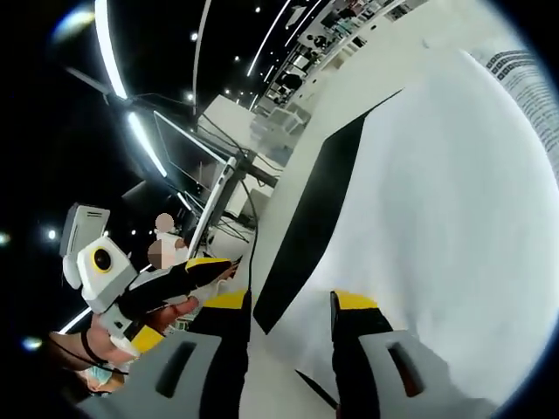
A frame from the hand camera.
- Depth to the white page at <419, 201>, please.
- around 95 mm
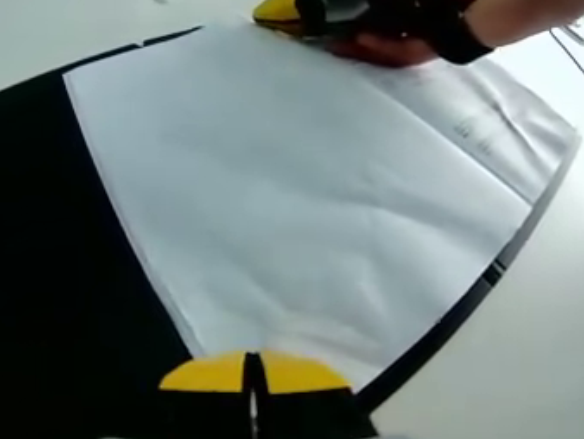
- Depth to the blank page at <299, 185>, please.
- around 180 mm
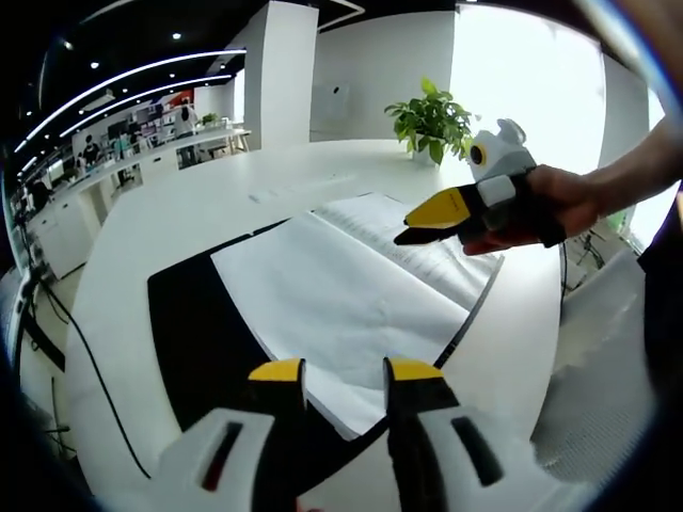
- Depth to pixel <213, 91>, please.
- around 4344 mm
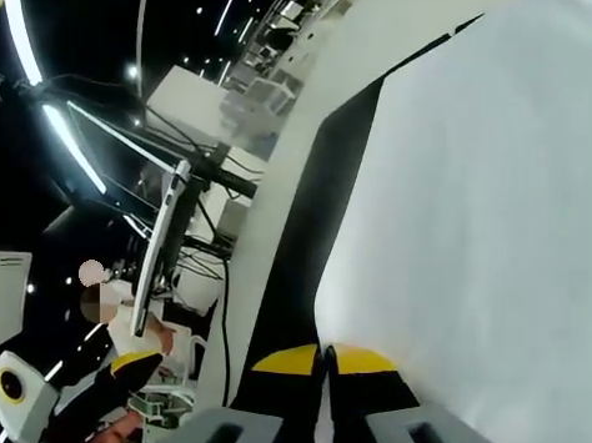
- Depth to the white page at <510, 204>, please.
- around 66 mm
